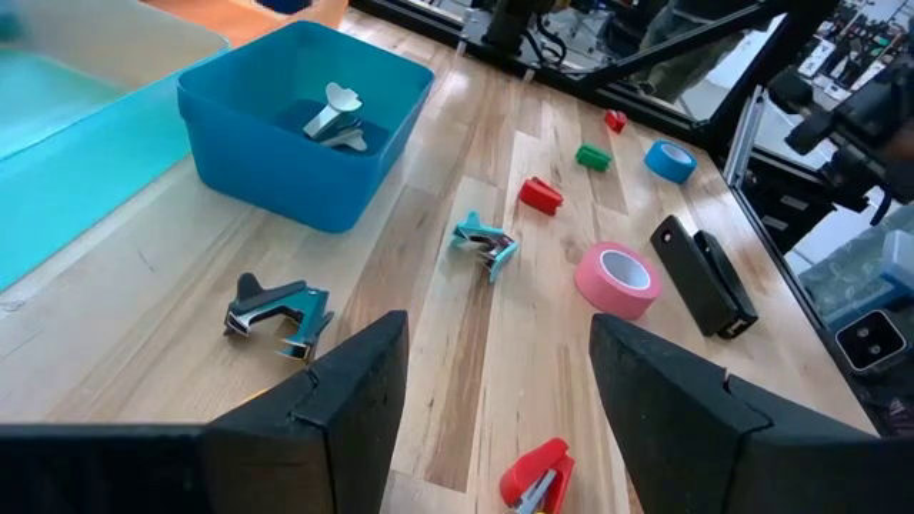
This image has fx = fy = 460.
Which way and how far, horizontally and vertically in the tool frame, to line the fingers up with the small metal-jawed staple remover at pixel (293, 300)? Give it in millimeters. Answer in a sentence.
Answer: The alignment correction needed for the small metal-jawed staple remover at pixel (293, 300) in the gripper's frame is 99 mm to the left and 47 mm down.
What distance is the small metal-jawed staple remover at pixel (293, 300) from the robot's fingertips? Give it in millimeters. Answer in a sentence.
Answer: The gap from the gripper tips to the small metal-jawed staple remover at pixel (293, 300) is around 166 mm.
